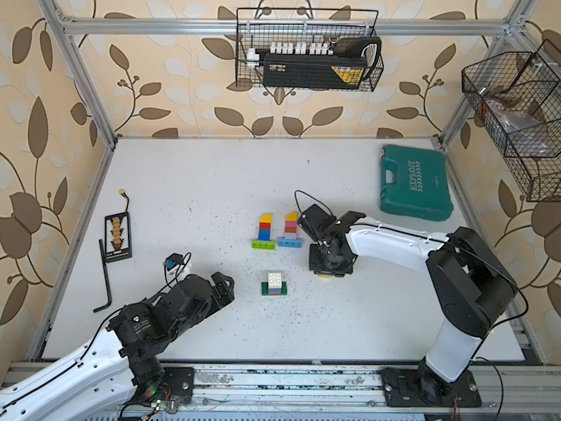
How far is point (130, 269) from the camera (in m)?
0.94
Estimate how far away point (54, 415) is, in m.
0.54
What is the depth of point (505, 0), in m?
0.89
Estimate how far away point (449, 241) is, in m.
0.52
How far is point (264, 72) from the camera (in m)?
0.86
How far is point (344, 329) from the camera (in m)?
0.84
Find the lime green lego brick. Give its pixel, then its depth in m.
(256, 244), 0.959 m
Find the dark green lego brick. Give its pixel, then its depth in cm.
(284, 291), 88.3 cm
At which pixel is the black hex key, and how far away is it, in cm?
(103, 260), 94.2 cm
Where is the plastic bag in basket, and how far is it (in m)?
(527, 126), 0.697 m
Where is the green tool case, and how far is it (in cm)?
(414, 181), 104.0 cm
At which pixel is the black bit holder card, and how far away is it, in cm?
(117, 228), 99.2 cm
